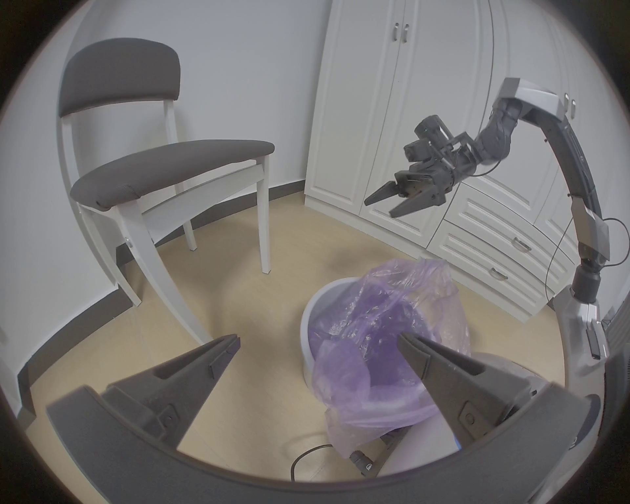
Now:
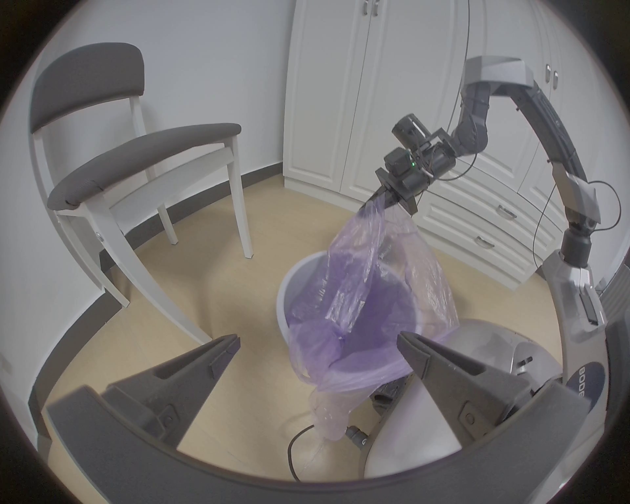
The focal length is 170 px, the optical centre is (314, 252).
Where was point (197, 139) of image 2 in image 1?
[234, 156]
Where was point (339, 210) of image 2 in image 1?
[357, 233]
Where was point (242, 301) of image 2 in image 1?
[256, 316]
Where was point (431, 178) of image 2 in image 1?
moved
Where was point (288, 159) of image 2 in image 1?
[311, 178]
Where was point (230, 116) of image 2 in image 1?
[258, 132]
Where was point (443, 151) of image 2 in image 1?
moved
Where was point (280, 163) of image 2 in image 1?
[302, 181]
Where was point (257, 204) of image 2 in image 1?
[277, 220]
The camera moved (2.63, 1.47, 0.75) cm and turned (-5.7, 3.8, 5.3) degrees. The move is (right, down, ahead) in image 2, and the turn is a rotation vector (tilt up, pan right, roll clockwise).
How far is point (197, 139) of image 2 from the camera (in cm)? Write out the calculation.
Same point in image 1: (234, 156)
Lens distortion: too large to triangulate
Depth by eye: about 20.5 cm
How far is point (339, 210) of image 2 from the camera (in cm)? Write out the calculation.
Same point in image 1: (357, 233)
Lens distortion: small
Without the rotation = (357, 233) rotated by (5.7, -3.8, -5.3) degrees = (343, 213)
Shift in x = 343 - 339 = 4 px, too small to triangulate
Depth by eye: about 93.3 cm
